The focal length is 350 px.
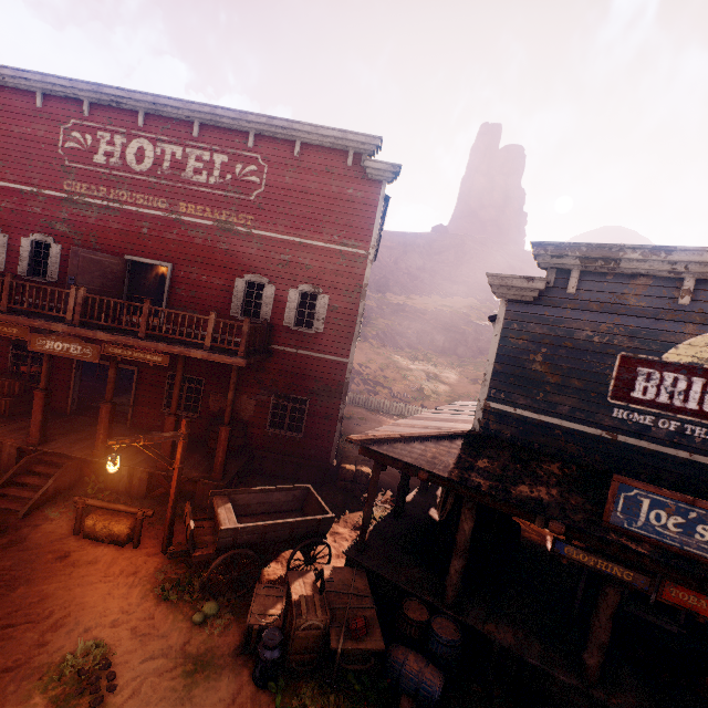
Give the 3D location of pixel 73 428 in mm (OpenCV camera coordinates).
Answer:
(-9797, 2609, 12367)

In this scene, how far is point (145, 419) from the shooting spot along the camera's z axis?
1348 cm

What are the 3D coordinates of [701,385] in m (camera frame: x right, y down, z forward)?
(6.68, 0.61, 6.80)

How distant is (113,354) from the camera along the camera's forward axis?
10.0 meters

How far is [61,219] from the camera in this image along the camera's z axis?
42.6 feet

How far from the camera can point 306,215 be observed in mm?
12836

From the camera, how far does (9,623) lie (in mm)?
6293

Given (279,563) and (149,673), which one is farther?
(279,563)

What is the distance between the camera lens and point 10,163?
42.2 ft

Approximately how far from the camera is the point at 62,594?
705 centimetres

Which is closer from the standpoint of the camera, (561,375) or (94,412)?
(561,375)

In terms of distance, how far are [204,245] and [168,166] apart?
303 centimetres

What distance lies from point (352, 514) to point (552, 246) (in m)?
10.00

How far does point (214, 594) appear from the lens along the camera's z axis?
7.48m

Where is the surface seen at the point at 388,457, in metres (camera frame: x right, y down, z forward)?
(0.74, 2.21, 7.56)

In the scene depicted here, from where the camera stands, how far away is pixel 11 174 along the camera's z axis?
1290cm

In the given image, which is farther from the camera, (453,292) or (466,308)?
(453,292)

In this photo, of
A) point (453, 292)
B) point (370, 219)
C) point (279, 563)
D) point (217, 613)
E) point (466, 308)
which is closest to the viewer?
point (217, 613)

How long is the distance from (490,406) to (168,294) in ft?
38.3

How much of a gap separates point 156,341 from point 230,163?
718cm

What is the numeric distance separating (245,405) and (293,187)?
26.9 ft

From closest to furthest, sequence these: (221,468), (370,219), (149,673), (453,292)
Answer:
(149,673) → (221,468) → (370,219) → (453,292)

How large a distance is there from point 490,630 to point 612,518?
327 centimetres
